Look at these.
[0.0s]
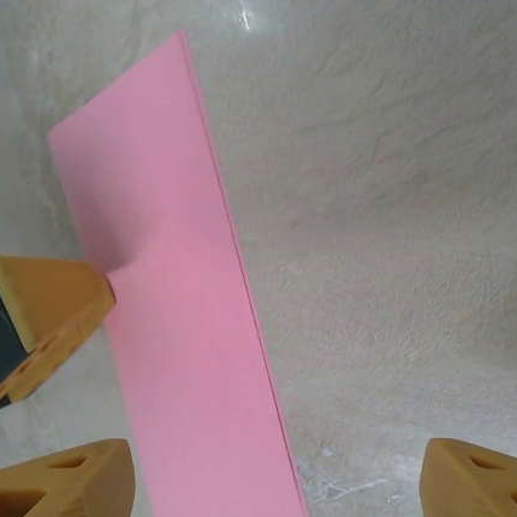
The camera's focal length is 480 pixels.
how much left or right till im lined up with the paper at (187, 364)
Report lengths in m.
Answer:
0.037 to the left
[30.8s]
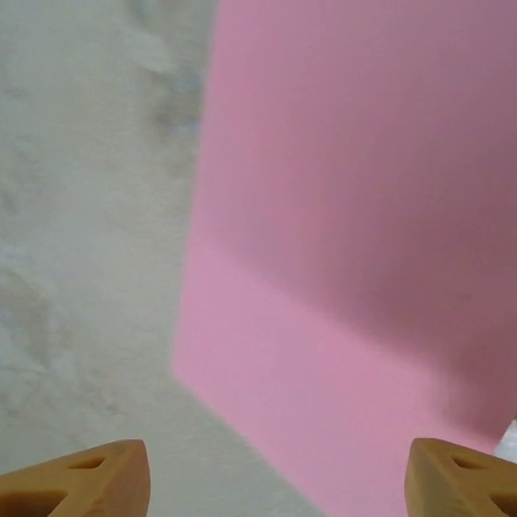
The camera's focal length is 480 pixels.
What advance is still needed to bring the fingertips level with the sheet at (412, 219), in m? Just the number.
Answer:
0.031
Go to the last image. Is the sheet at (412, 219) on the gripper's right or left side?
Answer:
right
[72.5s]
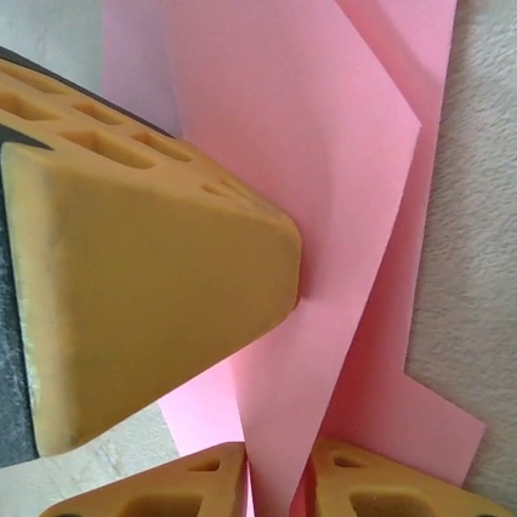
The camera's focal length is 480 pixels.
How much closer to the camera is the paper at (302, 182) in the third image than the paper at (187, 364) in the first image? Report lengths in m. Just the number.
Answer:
0.112
